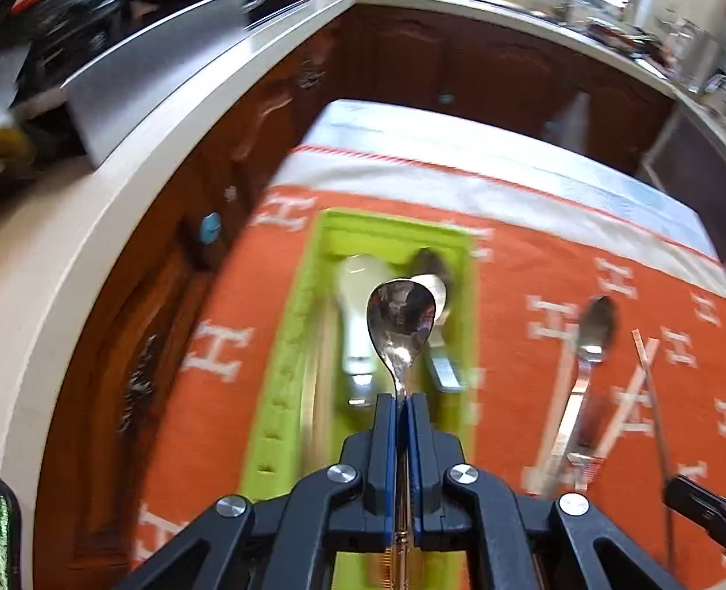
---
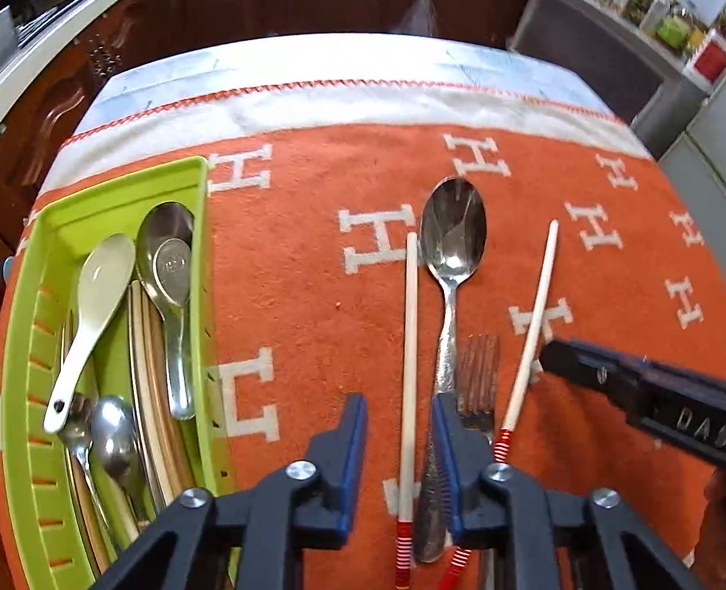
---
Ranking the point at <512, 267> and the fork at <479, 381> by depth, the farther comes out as the point at <512, 267>.
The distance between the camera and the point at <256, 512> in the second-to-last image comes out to 6.8 cm.
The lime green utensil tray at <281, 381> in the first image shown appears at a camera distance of 20.6 cm.
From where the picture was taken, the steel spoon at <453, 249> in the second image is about 18.7 cm away.
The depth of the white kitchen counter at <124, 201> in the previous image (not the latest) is 22.0 cm.
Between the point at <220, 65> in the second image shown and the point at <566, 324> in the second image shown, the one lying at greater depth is the point at <220, 65> in the second image shown.
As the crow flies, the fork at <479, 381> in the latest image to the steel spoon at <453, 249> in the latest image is 7.2 cm.
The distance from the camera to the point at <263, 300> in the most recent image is 17.7 cm.
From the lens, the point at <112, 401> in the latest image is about 13.6 cm away.
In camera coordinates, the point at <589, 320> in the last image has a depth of 19.1 cm.
